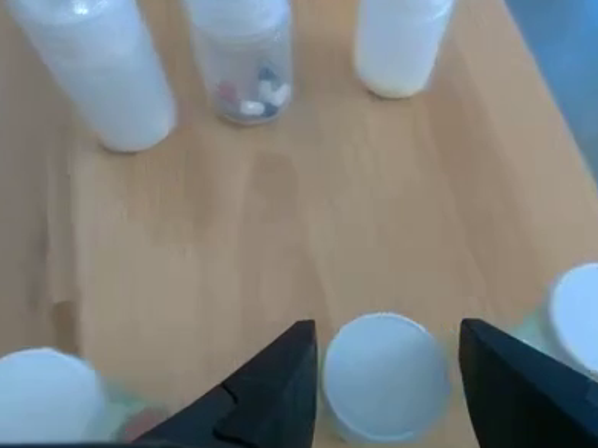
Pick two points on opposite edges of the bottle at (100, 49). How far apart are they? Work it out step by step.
True size ≈ 3.3 cm
Edges: (55, 79), (143, 21)
Apparent size = √((143 − 55)² + (79 − 21)²) = 105 px
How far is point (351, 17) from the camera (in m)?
0.22
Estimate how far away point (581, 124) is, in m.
1.50
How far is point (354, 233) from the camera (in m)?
0.18
